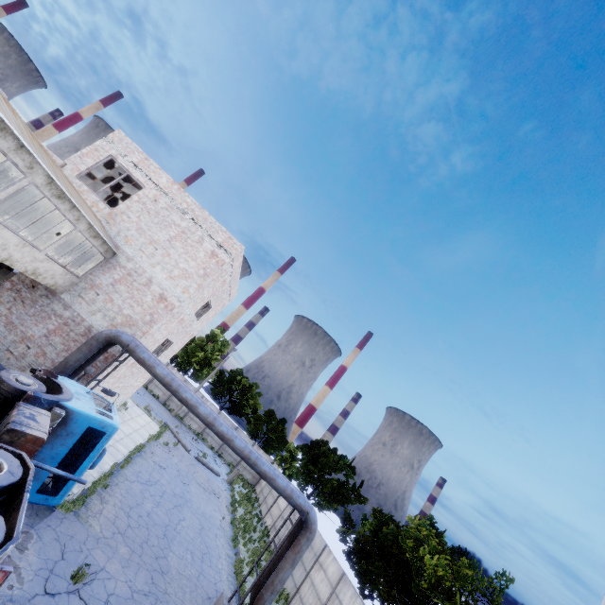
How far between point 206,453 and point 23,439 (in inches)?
1057

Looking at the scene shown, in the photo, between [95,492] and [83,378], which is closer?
[95,492]

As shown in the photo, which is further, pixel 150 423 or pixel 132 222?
pixel 150 423

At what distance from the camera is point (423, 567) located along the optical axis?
14883 mm

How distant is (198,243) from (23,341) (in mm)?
8877

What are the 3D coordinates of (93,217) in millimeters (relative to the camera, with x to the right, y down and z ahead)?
(-9112, -3682, 13164)

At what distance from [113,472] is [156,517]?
305 centimetres

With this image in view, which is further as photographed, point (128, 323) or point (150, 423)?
point (150, 423)

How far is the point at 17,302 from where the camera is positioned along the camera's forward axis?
13.7 m

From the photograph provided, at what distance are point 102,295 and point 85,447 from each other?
6.92 metres

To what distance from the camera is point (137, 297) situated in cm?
1504

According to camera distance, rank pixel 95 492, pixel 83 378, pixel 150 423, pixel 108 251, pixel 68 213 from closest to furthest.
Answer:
pixel 68 213 < pixel 95 492 < pixel 83 378 < pixel 108 251 < pixel 150 423

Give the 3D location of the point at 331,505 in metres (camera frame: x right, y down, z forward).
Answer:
(2.70, 18.96, 28.28)

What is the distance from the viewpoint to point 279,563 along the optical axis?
12242 mm

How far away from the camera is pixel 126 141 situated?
16828mm

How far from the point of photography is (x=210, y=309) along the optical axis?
2241 centimetres

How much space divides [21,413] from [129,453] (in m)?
12.7

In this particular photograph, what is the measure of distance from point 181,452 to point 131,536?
14.9 metres

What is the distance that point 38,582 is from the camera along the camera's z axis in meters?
7.76

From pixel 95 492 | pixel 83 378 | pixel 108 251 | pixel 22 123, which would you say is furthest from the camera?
pixel 108 251

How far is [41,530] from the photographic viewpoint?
29.8 ft

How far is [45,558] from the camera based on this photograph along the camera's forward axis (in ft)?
27.8

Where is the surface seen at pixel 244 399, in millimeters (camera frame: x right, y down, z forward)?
(-8606, 14344, 44781)
